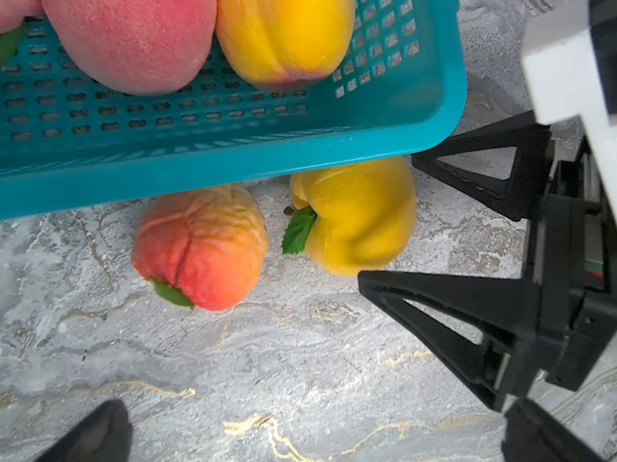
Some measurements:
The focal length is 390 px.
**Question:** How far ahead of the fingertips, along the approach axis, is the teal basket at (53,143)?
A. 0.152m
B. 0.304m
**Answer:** A

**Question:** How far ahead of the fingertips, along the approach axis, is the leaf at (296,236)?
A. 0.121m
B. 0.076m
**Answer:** A

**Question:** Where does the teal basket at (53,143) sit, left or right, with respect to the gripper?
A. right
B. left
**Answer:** B

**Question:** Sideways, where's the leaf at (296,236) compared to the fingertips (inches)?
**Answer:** 0.5in left

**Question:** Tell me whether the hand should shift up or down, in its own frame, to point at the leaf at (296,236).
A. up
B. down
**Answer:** B

